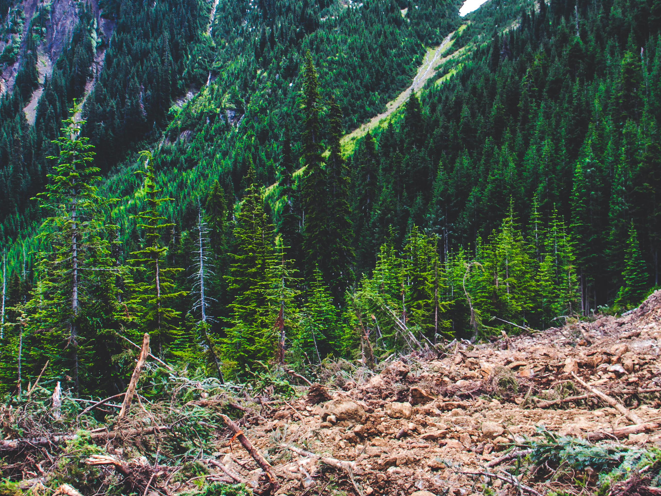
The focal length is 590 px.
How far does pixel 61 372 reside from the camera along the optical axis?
61.3 ft

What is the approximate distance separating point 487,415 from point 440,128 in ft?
233

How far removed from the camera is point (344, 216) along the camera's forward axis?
31.3 meters

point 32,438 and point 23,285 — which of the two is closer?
point 32,438

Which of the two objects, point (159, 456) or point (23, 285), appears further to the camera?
point (23, 285)

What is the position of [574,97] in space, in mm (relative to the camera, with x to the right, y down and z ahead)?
(28587, -17711, 66845)

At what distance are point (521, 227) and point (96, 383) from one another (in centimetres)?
4189

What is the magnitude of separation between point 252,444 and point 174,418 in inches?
48.0

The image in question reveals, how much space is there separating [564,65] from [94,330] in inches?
2966

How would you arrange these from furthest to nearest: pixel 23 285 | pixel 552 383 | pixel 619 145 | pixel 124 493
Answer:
pixel 619 145 > pixel 23 285 > pixel 552 383 > pixel 124 493

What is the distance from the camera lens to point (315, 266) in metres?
30.5

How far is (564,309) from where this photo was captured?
38.1m

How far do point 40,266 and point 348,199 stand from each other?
1731 cm

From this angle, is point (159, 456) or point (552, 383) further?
point (552, 383)

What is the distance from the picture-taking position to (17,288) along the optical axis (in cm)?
4899

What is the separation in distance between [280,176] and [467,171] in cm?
2590

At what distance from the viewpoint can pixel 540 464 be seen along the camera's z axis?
5.26m

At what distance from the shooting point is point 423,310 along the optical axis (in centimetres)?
2858

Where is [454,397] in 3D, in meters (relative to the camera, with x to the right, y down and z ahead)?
(1.81, 2.14, 8.61)

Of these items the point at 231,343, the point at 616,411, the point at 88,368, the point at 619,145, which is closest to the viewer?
the point at 616,411

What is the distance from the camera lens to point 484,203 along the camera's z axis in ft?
189

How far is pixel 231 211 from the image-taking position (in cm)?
5929

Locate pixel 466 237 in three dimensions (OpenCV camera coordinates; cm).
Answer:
(1368, -115, 5832)
